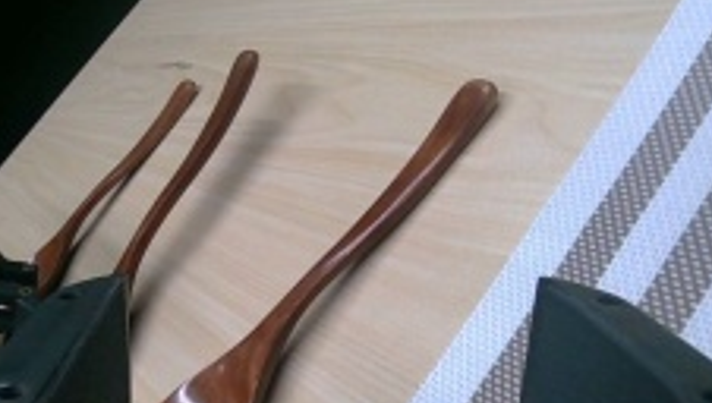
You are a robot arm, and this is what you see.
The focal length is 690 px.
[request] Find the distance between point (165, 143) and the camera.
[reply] Around 37 cm.
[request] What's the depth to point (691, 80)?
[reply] Around 20 cm.
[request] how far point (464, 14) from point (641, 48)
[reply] Around 8 cm.
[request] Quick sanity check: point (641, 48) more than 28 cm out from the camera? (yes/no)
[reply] No.
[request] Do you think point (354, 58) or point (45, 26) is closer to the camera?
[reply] Point (354, 58).
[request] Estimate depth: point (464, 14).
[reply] Around 28 cm.
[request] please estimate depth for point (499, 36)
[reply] Around 26 cm.
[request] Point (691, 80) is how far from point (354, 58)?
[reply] Around 15 cm.
